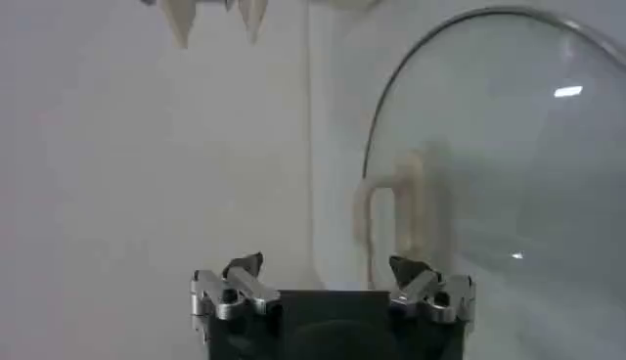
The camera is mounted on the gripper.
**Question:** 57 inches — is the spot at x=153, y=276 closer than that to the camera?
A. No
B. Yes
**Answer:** B. Yes

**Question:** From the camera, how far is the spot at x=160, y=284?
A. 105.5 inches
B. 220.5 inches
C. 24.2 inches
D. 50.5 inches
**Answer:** C. 24.2 inches

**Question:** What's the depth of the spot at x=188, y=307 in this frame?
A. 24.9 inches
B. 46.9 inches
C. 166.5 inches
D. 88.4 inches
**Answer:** A. 24.9 inches

